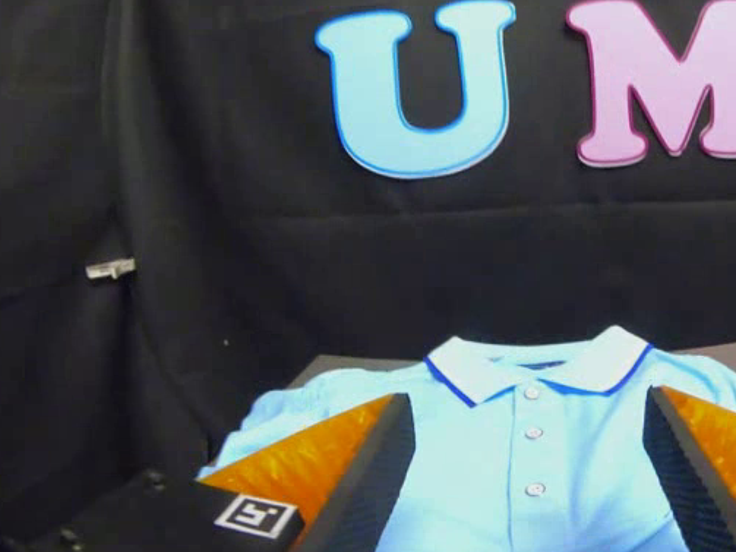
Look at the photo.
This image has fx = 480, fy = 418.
### Distance, the light-blue polo shirt at (524,519) to the spot at (452,81)?
0.700 meters

### depth from camera for the light-blue polo shirt at (524,519)
0.200 meters

### what is distance of the spot at (531,141) to the camera
0.706 meters

